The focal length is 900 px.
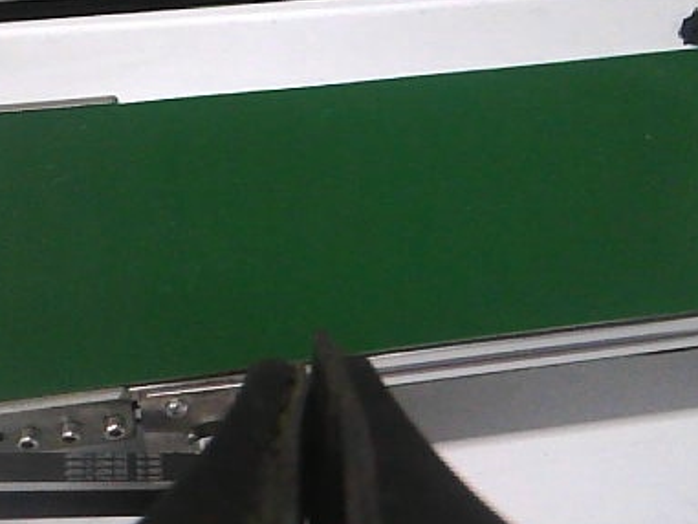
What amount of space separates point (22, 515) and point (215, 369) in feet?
0.27

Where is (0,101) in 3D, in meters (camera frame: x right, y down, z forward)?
(-0.197, -0.091, 0.497)

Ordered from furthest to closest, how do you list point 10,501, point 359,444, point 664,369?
point 664,369
point 10,501
point 359,444

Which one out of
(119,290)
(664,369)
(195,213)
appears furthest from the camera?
(664,369)

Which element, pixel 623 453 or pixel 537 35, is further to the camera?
pixel 537 35

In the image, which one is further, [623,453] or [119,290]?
[623,453]

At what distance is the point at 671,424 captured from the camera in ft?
1.28

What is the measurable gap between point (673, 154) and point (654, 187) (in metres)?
0.02

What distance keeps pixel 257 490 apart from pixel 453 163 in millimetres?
313

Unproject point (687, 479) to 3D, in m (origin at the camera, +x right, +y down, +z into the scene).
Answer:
(0.135, 0.086, 0.374)

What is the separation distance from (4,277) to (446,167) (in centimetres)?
18.4

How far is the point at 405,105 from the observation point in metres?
0.41

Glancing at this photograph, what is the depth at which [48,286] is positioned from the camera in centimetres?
33.3

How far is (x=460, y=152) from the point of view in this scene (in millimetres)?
390

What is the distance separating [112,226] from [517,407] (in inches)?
7.32

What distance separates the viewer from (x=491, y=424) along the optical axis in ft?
1.26

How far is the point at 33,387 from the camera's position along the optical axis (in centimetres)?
30.5

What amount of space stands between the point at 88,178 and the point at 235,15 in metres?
0.23

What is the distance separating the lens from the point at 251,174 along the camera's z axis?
0.38 metres

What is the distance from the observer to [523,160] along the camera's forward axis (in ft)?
1.28

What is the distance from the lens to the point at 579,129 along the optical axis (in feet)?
1.32

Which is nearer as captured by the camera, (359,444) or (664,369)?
(359,444)

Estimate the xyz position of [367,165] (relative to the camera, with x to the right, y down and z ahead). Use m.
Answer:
(0.008, -0.041, 0.382)
